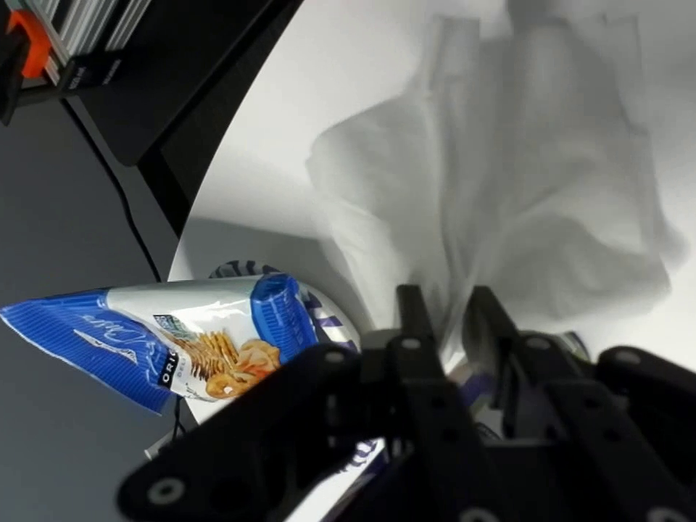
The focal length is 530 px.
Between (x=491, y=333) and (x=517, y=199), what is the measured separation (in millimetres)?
78

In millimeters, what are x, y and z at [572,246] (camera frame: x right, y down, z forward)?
(84, -6, 200)

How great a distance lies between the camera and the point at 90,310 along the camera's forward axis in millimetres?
313

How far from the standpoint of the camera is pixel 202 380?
335 millimetres

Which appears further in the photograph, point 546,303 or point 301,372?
point 546,303

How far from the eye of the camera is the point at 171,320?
0.974ft

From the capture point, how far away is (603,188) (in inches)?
7.73

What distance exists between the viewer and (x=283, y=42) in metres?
0.269

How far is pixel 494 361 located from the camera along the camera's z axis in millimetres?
139

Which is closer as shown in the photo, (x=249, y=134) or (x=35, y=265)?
(x=249, y=134)

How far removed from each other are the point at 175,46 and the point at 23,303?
0.179 m

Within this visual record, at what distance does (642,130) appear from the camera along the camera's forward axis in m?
0.186

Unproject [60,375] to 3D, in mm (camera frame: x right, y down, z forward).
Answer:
(-779, 312, 1435)

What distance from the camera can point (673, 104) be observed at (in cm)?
18.0

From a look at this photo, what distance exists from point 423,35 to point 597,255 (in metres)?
0.114

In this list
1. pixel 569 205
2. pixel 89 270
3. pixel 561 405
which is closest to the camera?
pixel 561 405

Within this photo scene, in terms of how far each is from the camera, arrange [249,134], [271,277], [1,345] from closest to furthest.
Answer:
[271,277] → [249,134] → [1,345]

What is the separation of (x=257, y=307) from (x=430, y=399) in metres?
0.192

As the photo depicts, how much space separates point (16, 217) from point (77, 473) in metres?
0.712

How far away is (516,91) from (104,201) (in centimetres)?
160.3

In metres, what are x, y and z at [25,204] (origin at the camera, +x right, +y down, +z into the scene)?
(-0.853, -0.149, 1.403)

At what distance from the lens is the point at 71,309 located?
31.2cm

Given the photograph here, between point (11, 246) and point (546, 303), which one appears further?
point (11, 246)
